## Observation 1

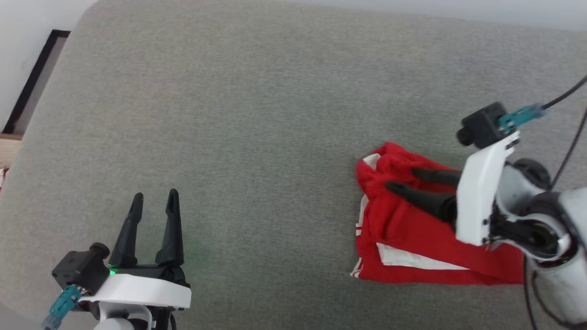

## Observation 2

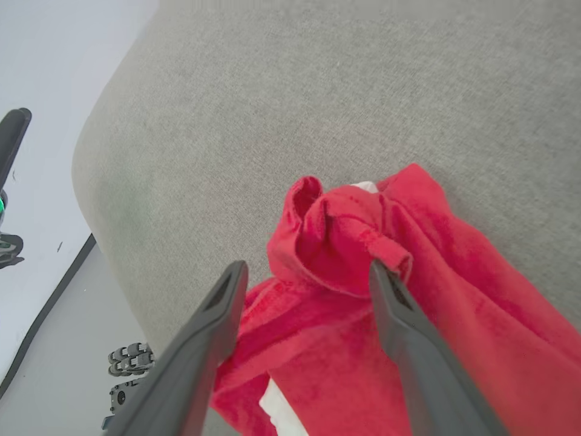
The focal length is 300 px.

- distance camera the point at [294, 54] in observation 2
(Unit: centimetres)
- The point at [294, 54] in observation 2 sits about 24.0 cm away.
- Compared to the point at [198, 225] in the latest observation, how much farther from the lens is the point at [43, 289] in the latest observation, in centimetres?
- 72.4 cm.
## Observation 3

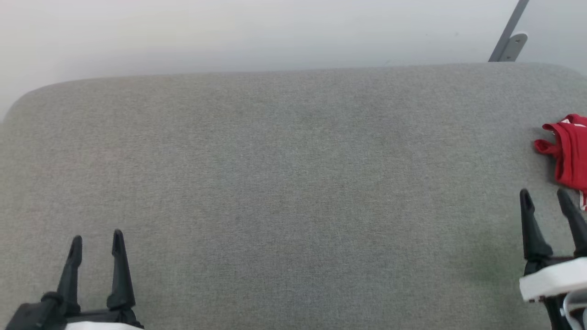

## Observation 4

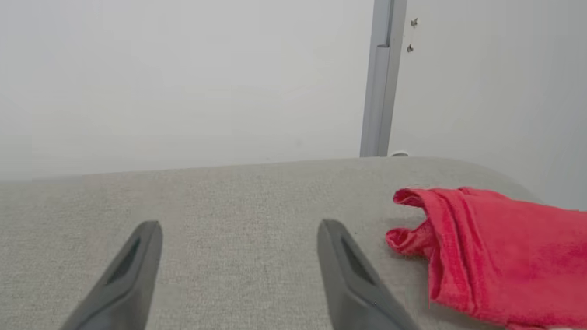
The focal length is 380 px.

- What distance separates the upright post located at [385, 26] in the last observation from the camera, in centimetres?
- Maybe 63.5 cm.
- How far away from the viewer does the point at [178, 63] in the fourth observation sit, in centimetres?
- About 55.5 cm from the camera.
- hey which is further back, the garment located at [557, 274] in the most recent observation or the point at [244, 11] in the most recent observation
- I'd go with the point at [244, 11] in the most recent observation.
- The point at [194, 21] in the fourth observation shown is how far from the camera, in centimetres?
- The point at [194, 21] in the fourth observation shown sits about 53.4 cm away.
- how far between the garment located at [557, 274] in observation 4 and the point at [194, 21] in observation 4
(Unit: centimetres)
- They're about 49.4 cm apart.
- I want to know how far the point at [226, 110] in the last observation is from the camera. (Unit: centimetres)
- Looks like 60.4 cm.
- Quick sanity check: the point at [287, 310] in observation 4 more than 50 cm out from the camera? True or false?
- false
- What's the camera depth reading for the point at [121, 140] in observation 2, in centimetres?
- It's roughly 36.2 cm from the lens.
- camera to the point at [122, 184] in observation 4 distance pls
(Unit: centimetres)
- Roughly 39.3 cm.
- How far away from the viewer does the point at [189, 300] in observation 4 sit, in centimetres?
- About 25.1 cm.
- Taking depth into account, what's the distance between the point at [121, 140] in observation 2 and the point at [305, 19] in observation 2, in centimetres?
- Just about 25.8 cm.
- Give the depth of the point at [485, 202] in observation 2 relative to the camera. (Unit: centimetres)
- It's roughly 14.3 cm from the lens.
